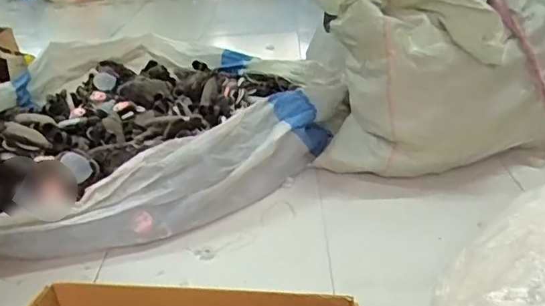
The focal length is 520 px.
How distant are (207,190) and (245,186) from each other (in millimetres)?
119

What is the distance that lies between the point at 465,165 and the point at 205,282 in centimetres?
90.1

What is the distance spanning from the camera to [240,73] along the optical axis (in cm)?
189.6

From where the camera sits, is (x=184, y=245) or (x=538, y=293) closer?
(x=538, y=293)

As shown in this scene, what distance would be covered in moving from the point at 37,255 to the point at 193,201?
42.0 centimetres

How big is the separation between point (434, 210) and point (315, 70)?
0.667 meters

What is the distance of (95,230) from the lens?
1313 mm

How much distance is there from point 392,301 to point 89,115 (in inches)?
44.35

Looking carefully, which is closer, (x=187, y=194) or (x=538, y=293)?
(x=538, y=293)

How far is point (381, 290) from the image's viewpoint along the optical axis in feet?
4.031

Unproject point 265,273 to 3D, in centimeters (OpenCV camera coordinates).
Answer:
(-1.8, 30.6, 130.9)

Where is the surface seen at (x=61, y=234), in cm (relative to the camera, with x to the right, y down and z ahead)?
(-53.1, 20.5, 130.5)

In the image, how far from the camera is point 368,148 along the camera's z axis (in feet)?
5.050

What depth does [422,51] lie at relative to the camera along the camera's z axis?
52.85 inches

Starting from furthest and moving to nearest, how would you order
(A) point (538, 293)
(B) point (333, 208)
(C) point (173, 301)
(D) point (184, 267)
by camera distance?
(B) point (333, 208), (D) point (184, 267), (C) point (173, 301), (A) point (538, 293)

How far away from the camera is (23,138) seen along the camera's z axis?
1.470 metres

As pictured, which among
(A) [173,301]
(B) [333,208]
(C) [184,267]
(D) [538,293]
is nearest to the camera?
(D) [538,293]

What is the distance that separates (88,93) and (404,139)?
114.3 cm

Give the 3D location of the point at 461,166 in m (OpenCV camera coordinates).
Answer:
(0.596, 0.044, 1.655)

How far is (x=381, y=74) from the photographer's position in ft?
4.564

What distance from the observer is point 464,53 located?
135.9 centimetres

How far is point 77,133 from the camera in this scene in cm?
166.0
